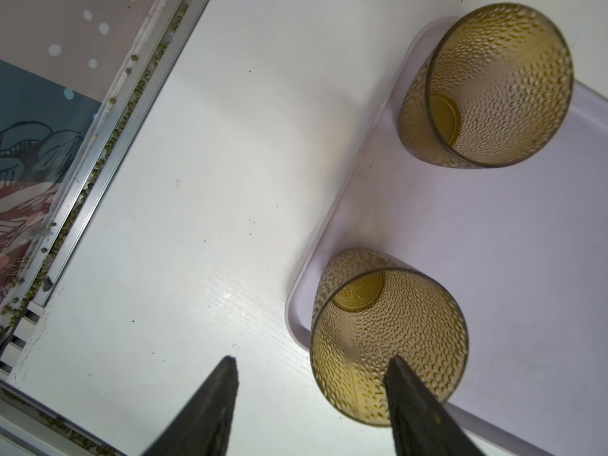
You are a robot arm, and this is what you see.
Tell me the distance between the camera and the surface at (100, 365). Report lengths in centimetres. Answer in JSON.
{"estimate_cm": 23.9}

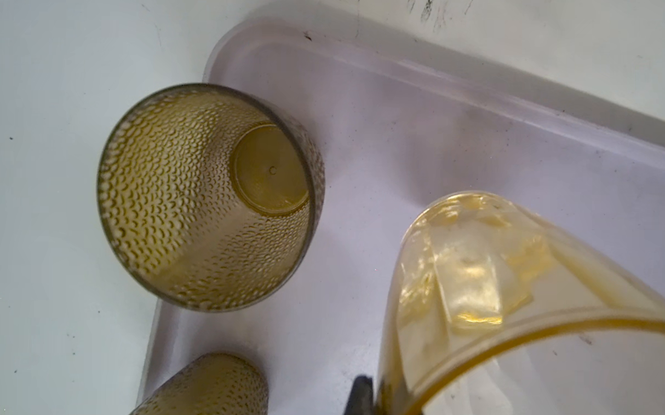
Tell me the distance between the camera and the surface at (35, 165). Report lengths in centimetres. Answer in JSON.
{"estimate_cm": 22.5}

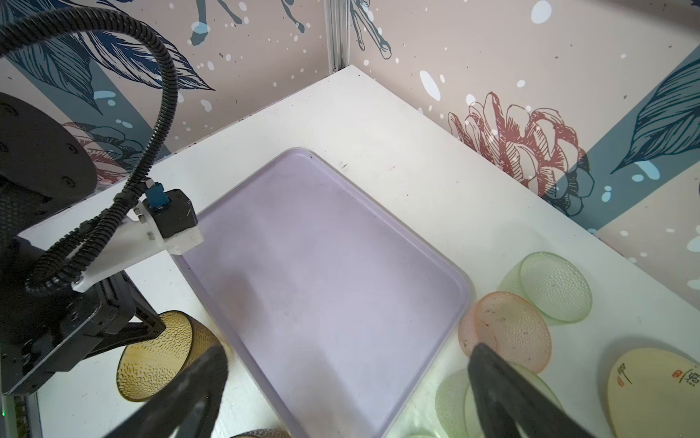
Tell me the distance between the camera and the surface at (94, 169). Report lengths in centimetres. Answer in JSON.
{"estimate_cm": 15.4}

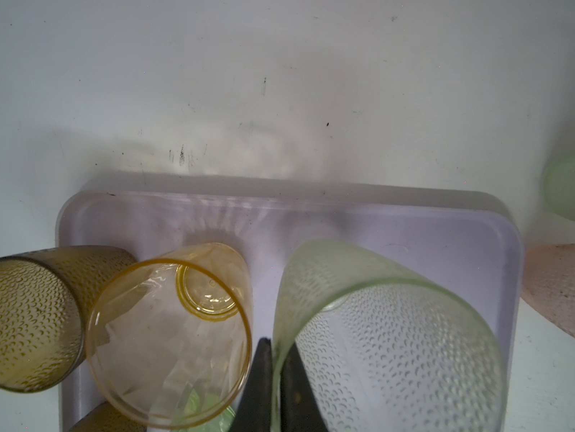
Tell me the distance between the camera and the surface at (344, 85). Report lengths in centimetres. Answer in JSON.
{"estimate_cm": 19.7}

